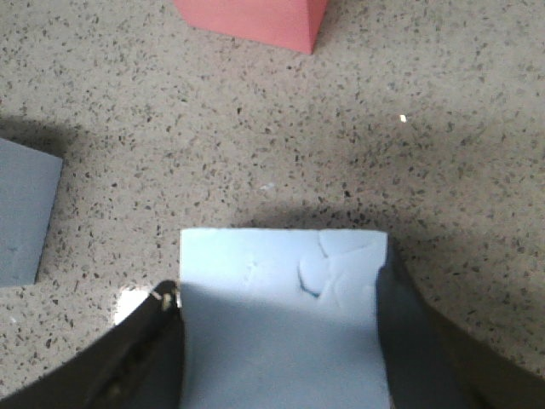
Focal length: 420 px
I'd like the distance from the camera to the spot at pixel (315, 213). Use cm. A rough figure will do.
18cm
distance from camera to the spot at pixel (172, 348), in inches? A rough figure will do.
4in
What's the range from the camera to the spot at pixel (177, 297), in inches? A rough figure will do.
4in
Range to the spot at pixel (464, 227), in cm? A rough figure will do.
17cm
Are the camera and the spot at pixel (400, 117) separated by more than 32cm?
no
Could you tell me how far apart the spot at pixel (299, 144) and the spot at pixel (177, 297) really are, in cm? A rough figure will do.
10cm
